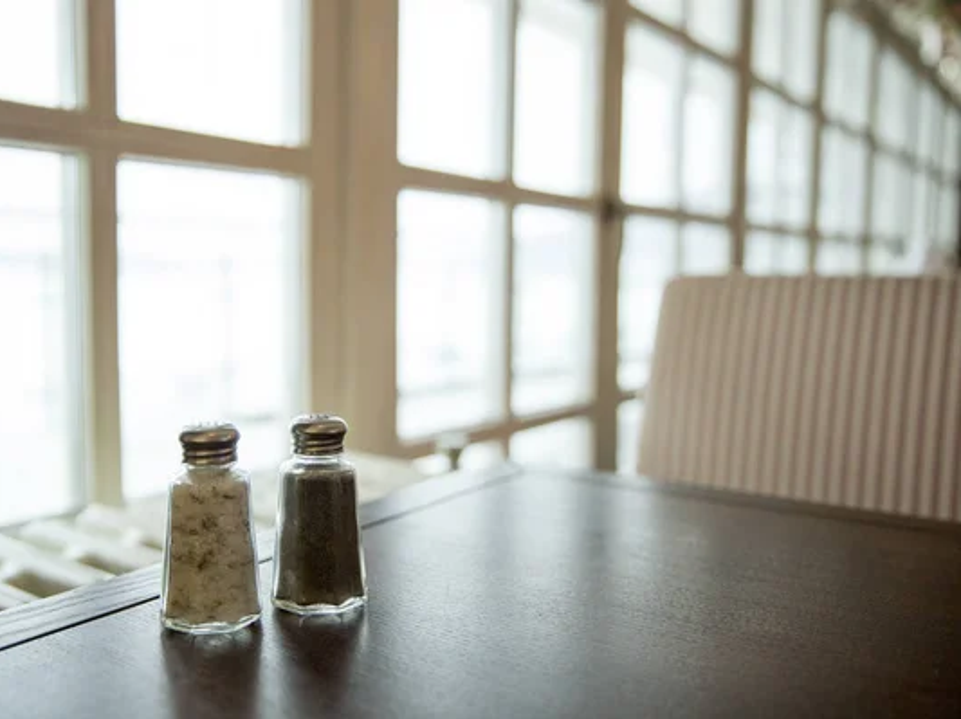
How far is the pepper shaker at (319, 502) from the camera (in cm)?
55.2
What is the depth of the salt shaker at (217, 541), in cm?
51.5
